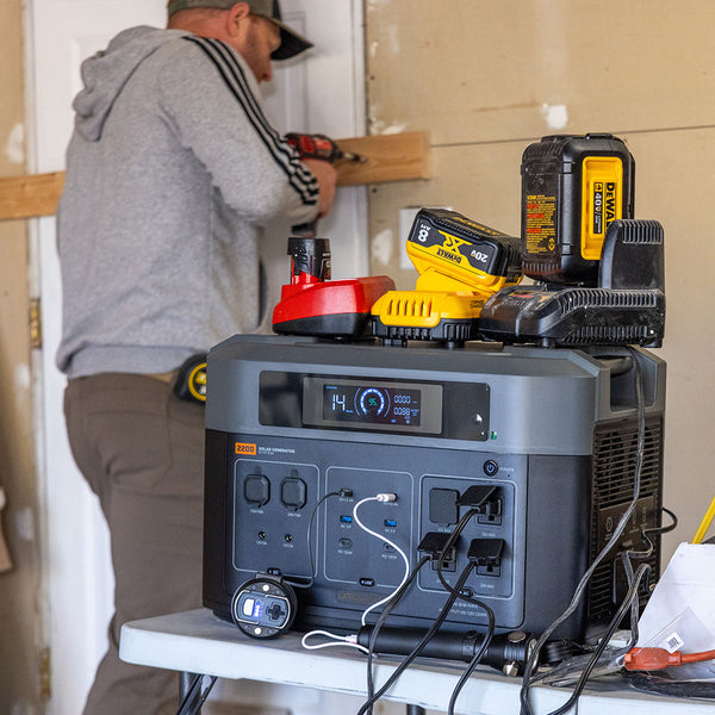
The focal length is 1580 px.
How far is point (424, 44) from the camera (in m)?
2.42
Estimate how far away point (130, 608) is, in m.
2.29
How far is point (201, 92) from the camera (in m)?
2.22
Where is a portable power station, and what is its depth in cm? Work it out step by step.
Pixel: (429, 465)
Edges: (207, 472), (661, 479)
Size in pixels = sqrt((661 - 207)^2 + (479 - 472)^2) = 454 px
Physical size ≈ 43.9 cm
Distance from the camera = focal length * physical size / size in pixels = 1580 * 43.9 / 454 = 152.8 cm
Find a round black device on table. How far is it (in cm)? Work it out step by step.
Pixel: (263, 607)
Edges: (231, 616), (294, 596)
Size in pixels = sqrt((294 - 231)^2 + (616 - 596)^2) = 66 px
Physical size ≈ 6.5 cm
Distance from the camera = focal length * physical size / size in pixels = 1580 * 6.5 / 66 = 155.6 cm
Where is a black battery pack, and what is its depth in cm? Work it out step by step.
Pixel: (572, 204)
Edges: (548, 281), (594, 134)
Size in pixels = sqrt((594 - 548)^2 + (281 - 134)^2) = 154 px
Physical size ≈ 15.3 cm
Distance from the camera = focal length * physical size / size in pixels = 1580 * 15.3 / 154 = 157.0 cm
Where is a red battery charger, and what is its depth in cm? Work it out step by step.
Pixel: (324, 296)
Edges: (291, 280), (371, 318)
Size in pixels = sqrt((371 - 291)^2 + (318 - 280)^2) = 89 px
Physical size ≈ 9.1 cm
Distance from the camera = focal length * physical size / size in pixels = 1580 * 9.1 / 89 = 161.6 cm
